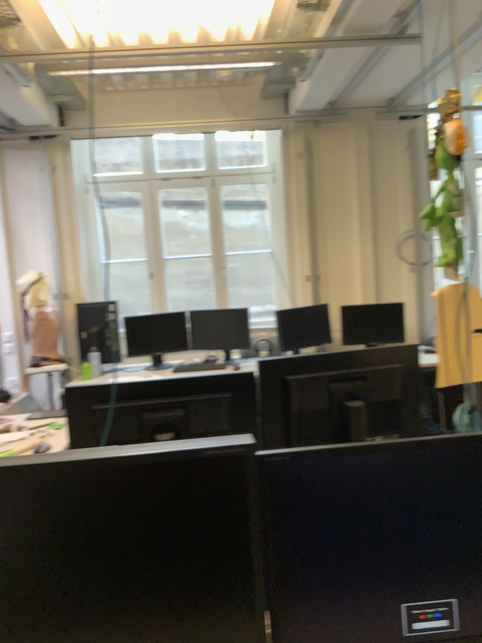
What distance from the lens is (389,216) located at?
4.99 metres

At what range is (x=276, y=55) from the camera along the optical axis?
10.8 ft

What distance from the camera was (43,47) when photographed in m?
3.07

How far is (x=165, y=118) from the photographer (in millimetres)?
4680

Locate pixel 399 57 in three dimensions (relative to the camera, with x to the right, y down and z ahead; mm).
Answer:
(1069, -1780, 3678)

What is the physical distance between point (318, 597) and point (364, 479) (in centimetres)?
21

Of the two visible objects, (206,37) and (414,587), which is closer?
(414,587)

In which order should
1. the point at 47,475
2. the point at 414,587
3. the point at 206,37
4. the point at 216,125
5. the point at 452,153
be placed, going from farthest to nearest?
the point at 216,125, the point at 206,37, the point at 452,153, the point at 414,587, the point at 47,475

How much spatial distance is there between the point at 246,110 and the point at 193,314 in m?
1.82

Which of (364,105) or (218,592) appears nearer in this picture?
(218,592)

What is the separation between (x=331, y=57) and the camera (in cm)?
343

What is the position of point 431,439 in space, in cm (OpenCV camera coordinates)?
(33, 21, 93)

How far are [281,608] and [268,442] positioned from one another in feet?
2.31

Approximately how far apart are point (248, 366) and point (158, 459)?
803 millimetres

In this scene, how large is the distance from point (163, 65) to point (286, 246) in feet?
6.67

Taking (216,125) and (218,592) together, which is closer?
(218,592)

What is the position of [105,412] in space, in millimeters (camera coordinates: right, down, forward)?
(-390, 263, 1544)

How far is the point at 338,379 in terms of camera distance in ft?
5.46

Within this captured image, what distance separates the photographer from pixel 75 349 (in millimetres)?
4664

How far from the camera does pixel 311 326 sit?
4.56m

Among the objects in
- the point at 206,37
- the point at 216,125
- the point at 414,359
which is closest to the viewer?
the point at 414,359

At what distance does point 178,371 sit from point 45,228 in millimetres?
3644

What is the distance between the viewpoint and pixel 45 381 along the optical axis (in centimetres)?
445
